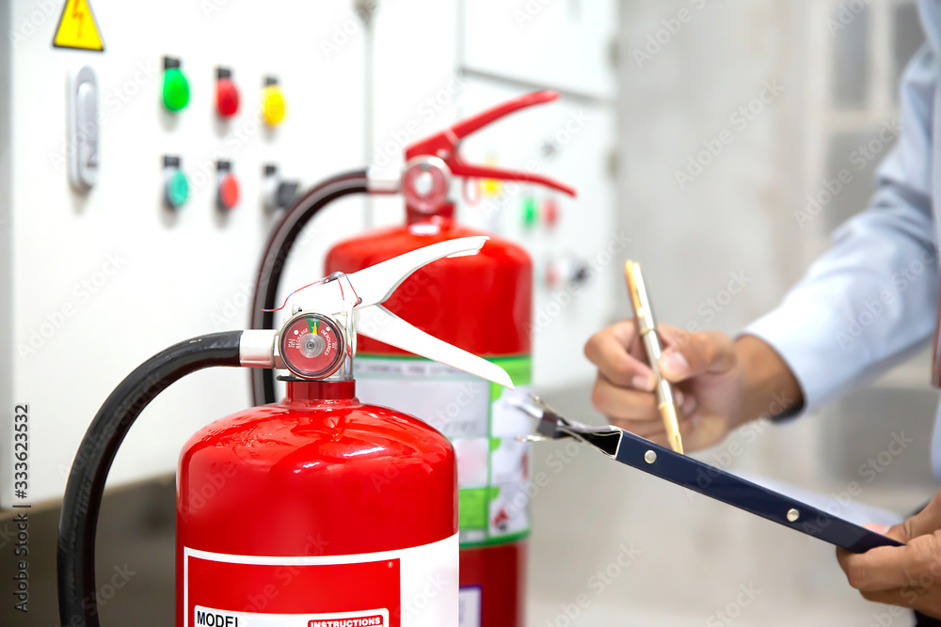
How far from the shirt cuff at (789, 357) is the clipboard clip at (566, 427)?
A. 7.1 inches
B. 14.0 inches
B
How far from the camera would you say the pen at (652, 352) is?
A. 17.9 inches
B. 36.1 inches
B
Find the depth of the clipboard at (706, 478).
A. 28.8 inches
B. 52.3 inches
A
Please report the distance between the lens and the clipboard clip at (566, 427).
A. 15.7 inches
B. 30.8 inches
B
I need to know: is the shirt cuff at (789, 357) over 85 inches from the camera?
A. No
B. Yes
A
Between the point at (286, 530) and the point at (3, 482), which is nearer the lens?
A. the point at (3, 482)
B. the point at (286, 530)
B
Please report the distance between the lens and the point at (43, 95).
A. 55.5 inches
B. 20.3 inches
C. 33.6 inches
D. 12.3 inches
C
